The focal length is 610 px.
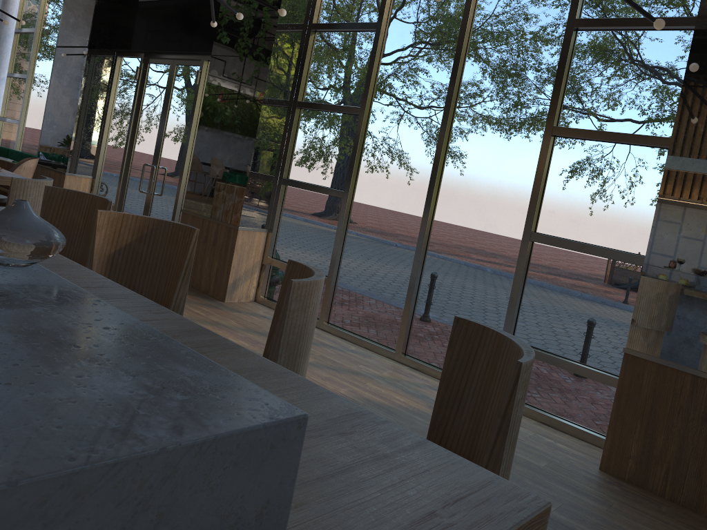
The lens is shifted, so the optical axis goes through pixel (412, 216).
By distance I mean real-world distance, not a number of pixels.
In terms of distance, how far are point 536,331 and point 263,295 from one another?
3.12 metres

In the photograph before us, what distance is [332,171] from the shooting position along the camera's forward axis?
6050 millimetres

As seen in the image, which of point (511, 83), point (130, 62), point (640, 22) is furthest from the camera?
point (130, 62)

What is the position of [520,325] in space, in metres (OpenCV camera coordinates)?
(0.83, 0.84, 4.69)

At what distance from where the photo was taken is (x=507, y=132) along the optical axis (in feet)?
16.1

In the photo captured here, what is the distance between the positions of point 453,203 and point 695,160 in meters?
2.03

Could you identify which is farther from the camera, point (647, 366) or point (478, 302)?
point (478, 302)

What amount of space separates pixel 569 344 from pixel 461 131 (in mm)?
1937

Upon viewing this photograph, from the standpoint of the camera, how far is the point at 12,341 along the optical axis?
2.38 feet

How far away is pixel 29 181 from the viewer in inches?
135

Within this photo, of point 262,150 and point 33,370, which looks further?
point 262,150

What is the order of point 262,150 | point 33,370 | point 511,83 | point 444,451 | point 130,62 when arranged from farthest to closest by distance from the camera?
point 130,62, point 262,150, point 511,83, point 444,451, point 33,370

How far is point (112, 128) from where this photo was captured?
879cm

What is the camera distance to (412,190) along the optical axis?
214 inches

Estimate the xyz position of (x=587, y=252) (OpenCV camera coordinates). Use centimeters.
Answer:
(125, 26, 436)

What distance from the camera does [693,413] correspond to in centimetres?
351

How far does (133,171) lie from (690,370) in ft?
24.2

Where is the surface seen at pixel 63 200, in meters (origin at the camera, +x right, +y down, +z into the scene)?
(-1.88, -0.08, 3.30)

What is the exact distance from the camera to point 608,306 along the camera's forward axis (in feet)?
14.1

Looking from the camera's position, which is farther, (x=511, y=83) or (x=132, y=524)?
(x=511, y=83)

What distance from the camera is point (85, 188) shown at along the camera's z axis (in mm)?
8811

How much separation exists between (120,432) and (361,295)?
516 centimetres

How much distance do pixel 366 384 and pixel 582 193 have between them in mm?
2118
